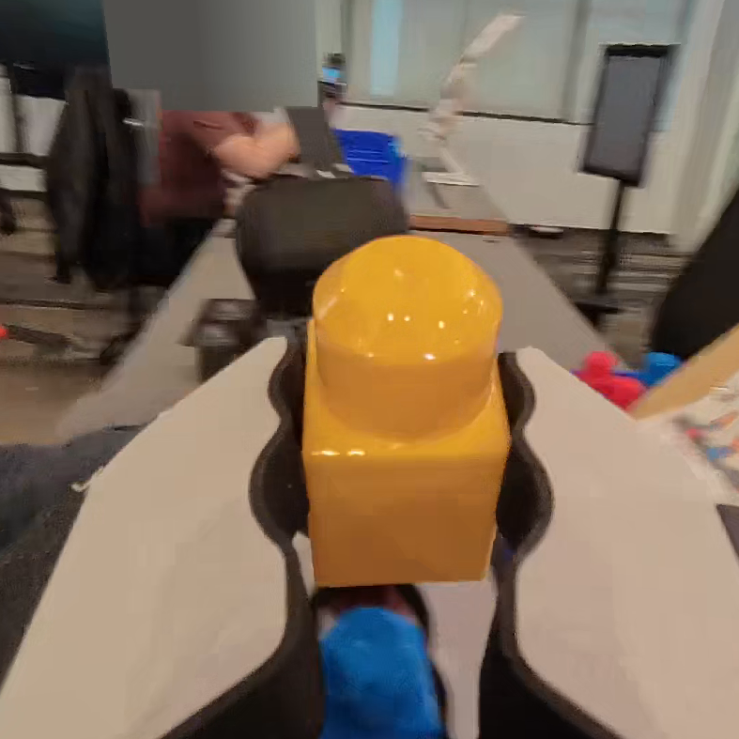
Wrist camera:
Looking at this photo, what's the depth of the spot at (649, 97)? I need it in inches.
72.2 in

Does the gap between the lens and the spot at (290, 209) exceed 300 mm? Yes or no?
no

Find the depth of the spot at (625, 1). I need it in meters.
5.058 m

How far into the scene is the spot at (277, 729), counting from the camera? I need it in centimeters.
6.9 cm

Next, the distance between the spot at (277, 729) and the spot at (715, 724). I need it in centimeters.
4.0 cm

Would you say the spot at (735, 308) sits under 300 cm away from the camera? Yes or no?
yes

